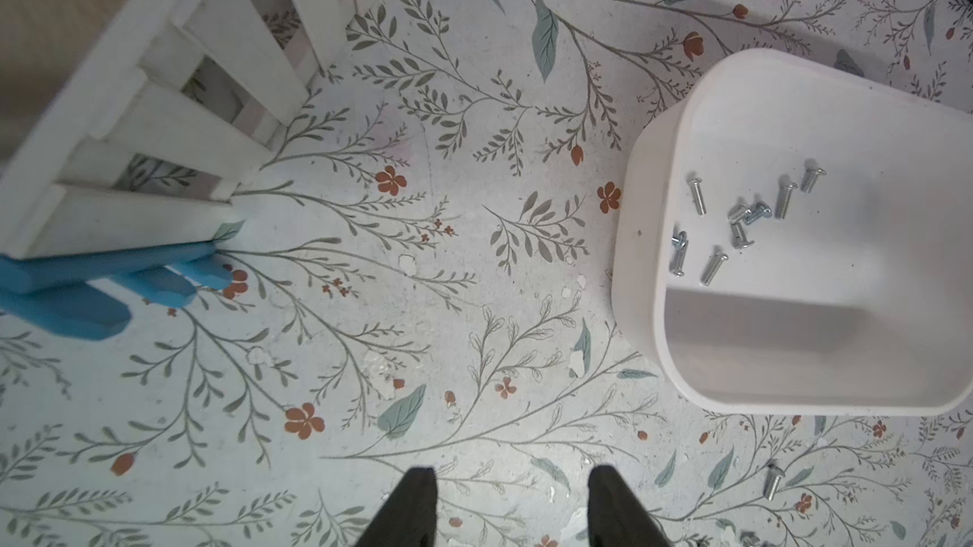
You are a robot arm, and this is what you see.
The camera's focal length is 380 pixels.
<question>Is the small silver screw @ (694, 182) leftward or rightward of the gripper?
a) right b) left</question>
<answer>a</answer>
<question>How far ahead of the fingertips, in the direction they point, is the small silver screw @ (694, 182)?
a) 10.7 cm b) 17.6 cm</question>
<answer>b</answer>
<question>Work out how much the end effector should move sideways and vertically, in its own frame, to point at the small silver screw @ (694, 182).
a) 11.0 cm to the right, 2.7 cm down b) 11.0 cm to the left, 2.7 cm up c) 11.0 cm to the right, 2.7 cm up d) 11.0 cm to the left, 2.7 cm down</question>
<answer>c</answer>
